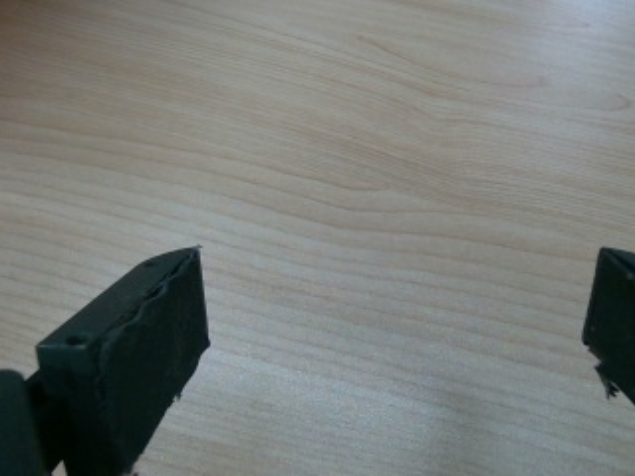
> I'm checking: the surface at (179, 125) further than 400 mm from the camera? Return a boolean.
False
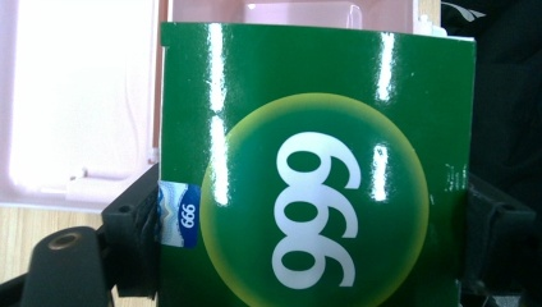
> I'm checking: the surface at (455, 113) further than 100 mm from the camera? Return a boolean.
False
